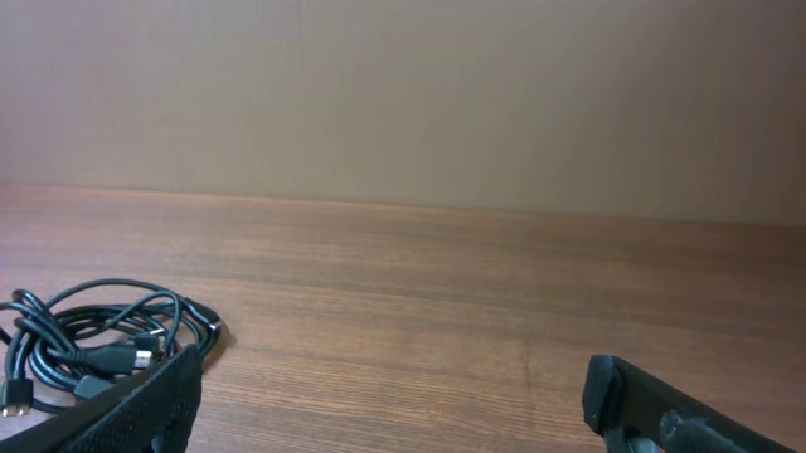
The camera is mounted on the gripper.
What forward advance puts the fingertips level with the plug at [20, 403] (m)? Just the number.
0.116
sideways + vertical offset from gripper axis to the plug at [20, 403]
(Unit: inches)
9.6 to the left; 5.6 down
